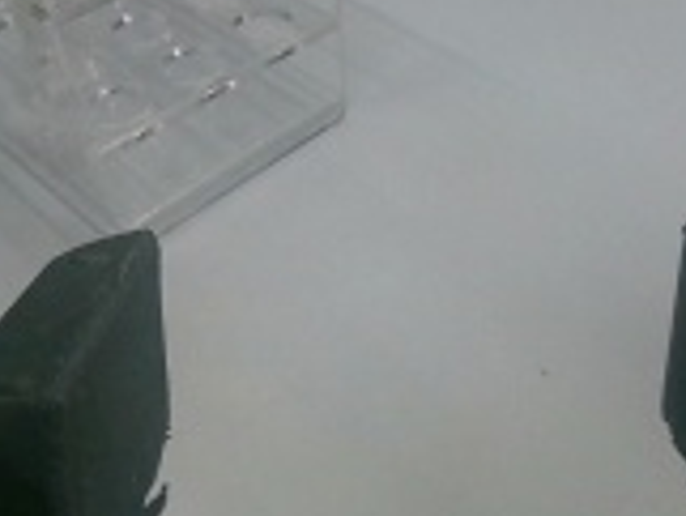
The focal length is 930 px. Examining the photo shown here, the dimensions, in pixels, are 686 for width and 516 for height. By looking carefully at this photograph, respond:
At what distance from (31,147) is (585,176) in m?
0.161

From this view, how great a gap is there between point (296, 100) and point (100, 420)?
8.26 inches

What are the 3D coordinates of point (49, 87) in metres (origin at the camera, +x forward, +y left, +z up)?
(0.226, 0.071, 0.041)

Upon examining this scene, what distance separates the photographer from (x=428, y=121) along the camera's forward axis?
0.902 feet

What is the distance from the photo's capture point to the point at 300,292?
0.762 feet

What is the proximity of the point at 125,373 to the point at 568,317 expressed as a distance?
0.150 metres

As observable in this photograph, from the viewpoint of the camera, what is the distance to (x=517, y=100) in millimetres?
280

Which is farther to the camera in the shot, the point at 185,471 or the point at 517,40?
the point at 517,40

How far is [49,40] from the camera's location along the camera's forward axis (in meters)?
0.205

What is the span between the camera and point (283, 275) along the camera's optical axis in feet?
0.775

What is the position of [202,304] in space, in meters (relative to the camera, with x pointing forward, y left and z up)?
(0.231, 0.035, -0.012)

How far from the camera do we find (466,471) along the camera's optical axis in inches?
7.63

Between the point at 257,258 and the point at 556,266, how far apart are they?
0.076 meters

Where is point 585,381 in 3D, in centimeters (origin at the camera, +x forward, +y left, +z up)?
(20.7, -5.5, -2.8)

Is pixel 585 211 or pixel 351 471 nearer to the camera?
pixel 351 471

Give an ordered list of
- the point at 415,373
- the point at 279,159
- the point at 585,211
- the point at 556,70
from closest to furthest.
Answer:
the point at 415,373 < the point at 585,211 < the point at 279,159 < the point at 556,70

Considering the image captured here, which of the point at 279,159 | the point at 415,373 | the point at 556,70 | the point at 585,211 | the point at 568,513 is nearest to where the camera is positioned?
the point at 568,513

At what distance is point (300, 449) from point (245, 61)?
10.5 centimetres

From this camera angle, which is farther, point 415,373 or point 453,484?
point 415,373

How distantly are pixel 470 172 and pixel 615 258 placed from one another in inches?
1.91

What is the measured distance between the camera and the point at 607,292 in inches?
8.88

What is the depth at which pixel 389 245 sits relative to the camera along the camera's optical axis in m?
0.241

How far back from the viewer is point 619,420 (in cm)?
20.0
